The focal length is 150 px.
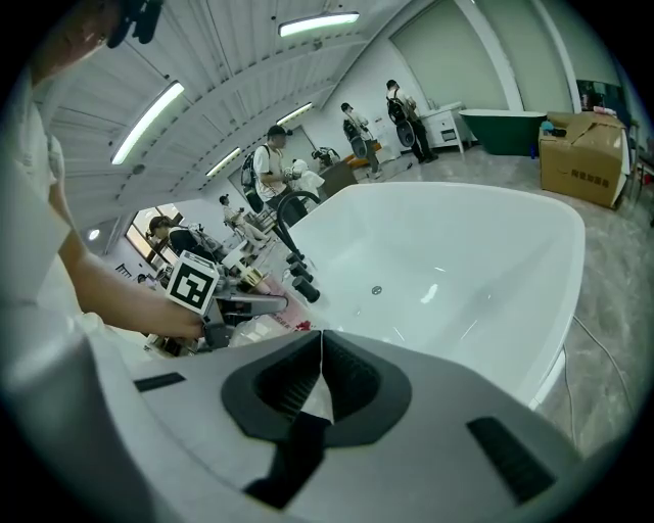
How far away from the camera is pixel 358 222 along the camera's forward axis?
1359 millimetres

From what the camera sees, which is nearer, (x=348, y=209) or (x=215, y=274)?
(x=215, y=274)

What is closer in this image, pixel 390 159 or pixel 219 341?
pixel 219 341

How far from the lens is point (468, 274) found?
0.578 metres

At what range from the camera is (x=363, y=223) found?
133.5 centimetres

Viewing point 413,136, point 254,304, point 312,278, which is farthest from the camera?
point 413,136

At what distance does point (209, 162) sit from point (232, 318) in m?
5.191

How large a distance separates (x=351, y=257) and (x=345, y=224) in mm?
304

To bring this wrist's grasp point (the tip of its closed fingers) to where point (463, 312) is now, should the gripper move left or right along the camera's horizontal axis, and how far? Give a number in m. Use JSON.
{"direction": "right", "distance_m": 0.629}

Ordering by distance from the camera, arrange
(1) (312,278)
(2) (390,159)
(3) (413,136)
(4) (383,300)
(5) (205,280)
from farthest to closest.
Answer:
(2) (390,159), (3) (413,136), (4) (383,300), (1) (312,278), (5) (205,280)

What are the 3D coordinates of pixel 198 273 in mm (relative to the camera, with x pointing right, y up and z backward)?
(-176, -22, -178)

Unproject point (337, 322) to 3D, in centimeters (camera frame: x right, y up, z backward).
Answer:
(2.9, -16.3, -36.9)

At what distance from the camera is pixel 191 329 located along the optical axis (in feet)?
0.615

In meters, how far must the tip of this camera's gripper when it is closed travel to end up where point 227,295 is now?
0.178

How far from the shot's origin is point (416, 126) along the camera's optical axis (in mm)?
1972

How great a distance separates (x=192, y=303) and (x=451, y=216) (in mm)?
858

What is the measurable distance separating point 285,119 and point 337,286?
4.816 meters

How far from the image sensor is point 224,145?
3.123m

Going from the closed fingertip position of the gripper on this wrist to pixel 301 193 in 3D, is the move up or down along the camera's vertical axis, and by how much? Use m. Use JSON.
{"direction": "up", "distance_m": 0.313}

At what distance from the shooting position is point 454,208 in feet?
1.711

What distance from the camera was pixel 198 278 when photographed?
0.584ft

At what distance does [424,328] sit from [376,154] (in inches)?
173.15

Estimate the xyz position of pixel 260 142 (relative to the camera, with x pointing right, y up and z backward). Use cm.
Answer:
(-213.2, 371.1, -408.3)

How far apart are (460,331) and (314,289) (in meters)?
0.650

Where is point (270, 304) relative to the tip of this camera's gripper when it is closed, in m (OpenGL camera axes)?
(-0.086, -0.026, -0.136)

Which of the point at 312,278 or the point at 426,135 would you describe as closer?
the point at 312,278

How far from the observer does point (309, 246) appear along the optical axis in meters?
1.326
